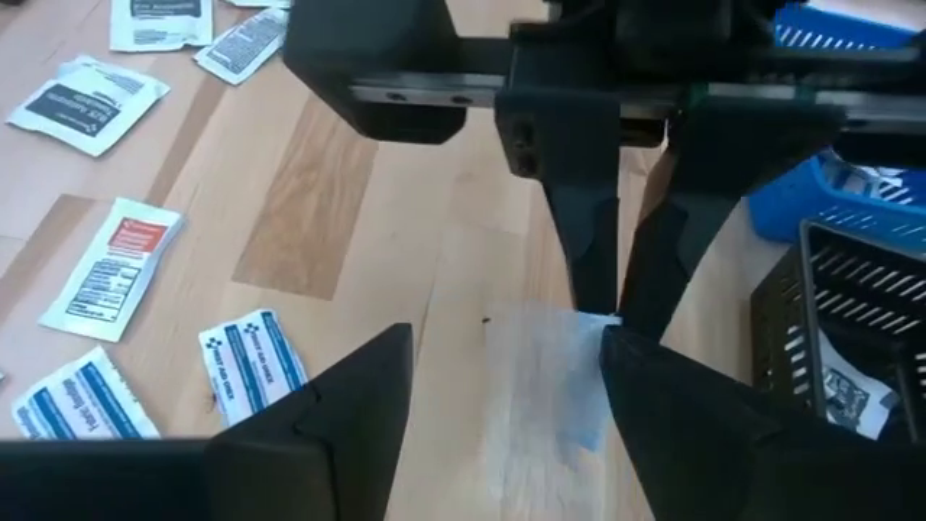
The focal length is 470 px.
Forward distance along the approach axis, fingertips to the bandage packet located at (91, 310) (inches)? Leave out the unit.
3.1
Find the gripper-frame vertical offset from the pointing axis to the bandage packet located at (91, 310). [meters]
down: 0.031
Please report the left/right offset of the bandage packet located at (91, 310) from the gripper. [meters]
left: 0.165
